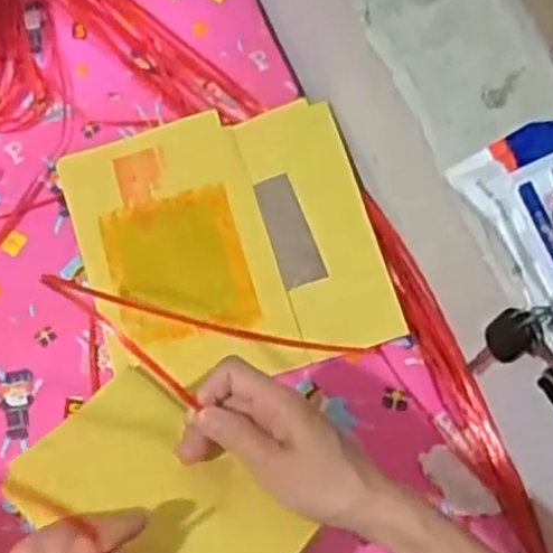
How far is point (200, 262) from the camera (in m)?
0.690
